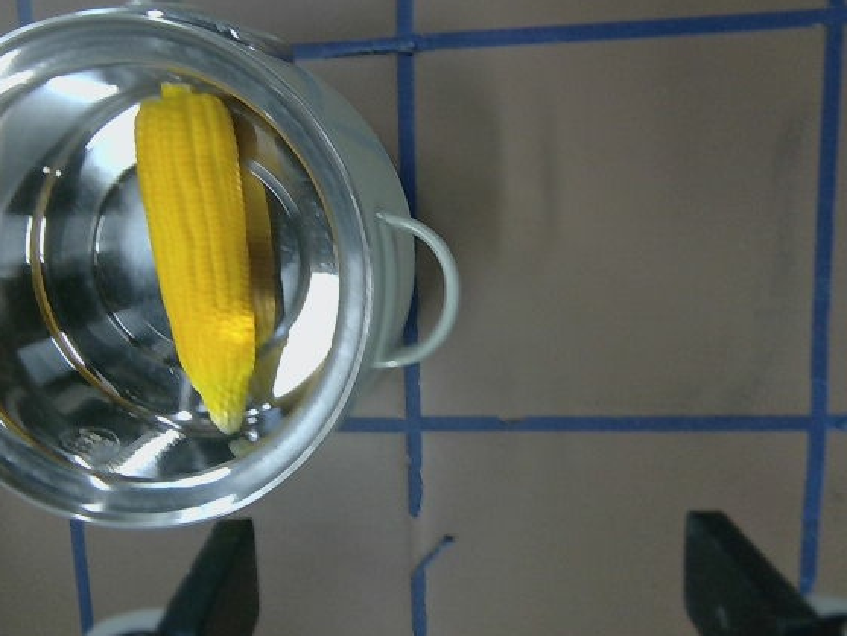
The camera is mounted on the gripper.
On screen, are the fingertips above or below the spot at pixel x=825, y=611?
above
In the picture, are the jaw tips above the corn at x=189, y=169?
no
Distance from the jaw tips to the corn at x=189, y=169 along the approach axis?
approximately 201 millimetres
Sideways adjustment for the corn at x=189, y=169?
left by 126 millimetres
